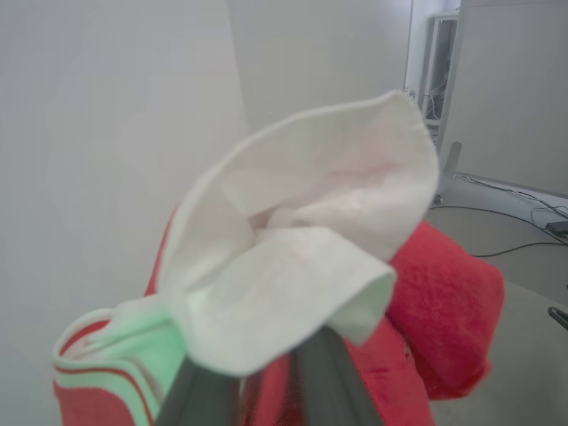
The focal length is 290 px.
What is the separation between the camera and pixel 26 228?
0.33 meters

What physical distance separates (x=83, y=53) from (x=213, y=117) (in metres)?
0.20

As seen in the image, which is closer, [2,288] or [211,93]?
[2,288]

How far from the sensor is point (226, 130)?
1.630ft

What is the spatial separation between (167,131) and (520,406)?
2.027 feet

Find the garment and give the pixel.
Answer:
(444, 320)

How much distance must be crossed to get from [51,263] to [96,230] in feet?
0.22

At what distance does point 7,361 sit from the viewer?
1.187 feet

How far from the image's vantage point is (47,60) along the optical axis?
11.03 inches

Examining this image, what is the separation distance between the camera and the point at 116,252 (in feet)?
1.41

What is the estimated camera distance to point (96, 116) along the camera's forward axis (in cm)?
34.0

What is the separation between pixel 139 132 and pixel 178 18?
0.527 feet

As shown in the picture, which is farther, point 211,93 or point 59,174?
point 211,93

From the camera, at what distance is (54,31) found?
0.28 meters

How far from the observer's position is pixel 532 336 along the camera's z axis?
0.46 metres

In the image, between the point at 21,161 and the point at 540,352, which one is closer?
the point at 21,161

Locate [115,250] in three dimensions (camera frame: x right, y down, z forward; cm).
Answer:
(-25.7, 5.7, 42.9)

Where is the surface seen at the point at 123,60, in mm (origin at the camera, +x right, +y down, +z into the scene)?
(-197, -188, 337)
